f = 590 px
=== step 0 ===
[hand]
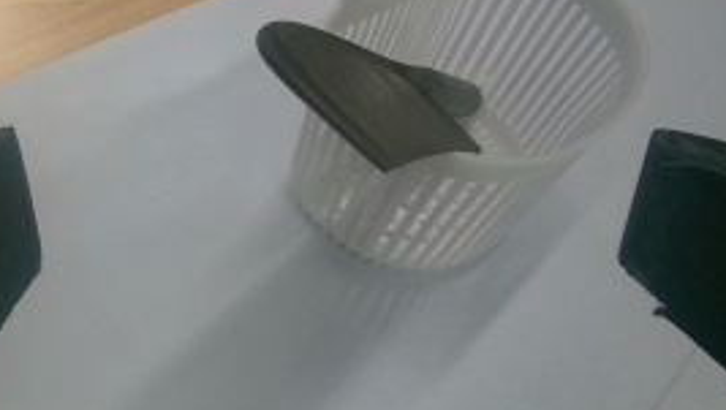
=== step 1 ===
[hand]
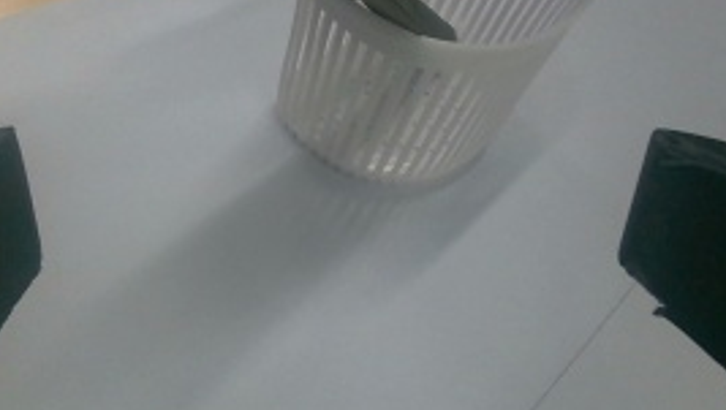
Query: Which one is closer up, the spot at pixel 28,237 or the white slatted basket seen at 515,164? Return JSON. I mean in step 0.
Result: {"result": "spot at pixel 28,237"}
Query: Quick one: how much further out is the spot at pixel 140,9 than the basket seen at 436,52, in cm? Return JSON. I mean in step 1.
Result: {"result_cm": 10.2}
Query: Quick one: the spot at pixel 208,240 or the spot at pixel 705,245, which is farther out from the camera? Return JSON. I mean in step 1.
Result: {"result": "spot at pixel 208,240"}
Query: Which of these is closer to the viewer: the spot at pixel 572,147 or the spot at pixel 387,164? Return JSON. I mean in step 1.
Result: {"result": "spot at pixel 387,164"}
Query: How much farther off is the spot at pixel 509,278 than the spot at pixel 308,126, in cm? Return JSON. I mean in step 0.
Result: {"result_cm": 5.3}
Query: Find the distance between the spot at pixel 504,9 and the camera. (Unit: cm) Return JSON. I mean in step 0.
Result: {"result_cm": 28.4}
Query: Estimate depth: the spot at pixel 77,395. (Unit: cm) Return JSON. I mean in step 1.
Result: {"result_cm": 19.3}
